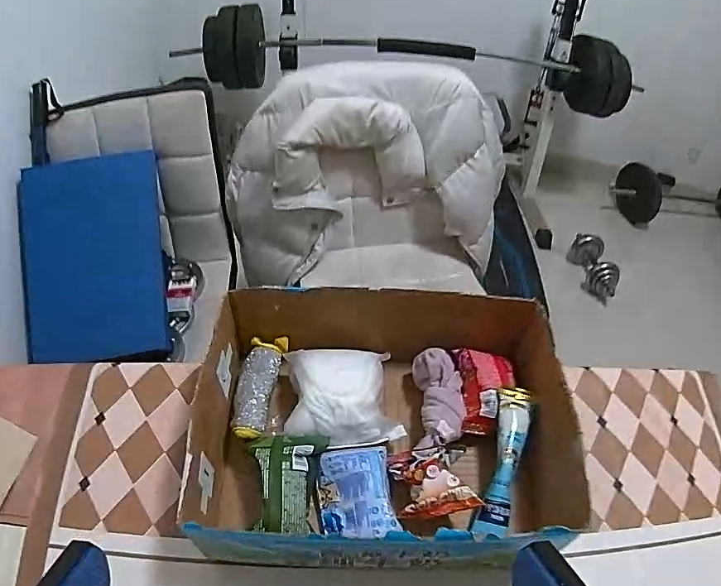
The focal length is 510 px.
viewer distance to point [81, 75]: 1.016 m
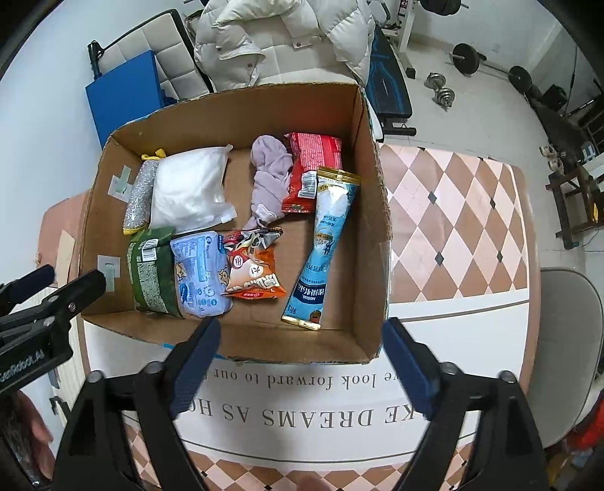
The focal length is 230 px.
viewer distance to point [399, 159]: 0.261 m
